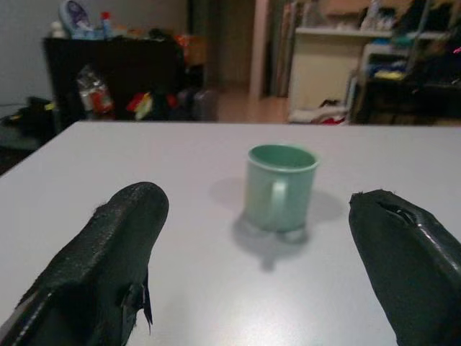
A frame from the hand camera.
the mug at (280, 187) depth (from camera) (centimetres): 30.1
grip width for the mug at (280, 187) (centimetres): 7.3
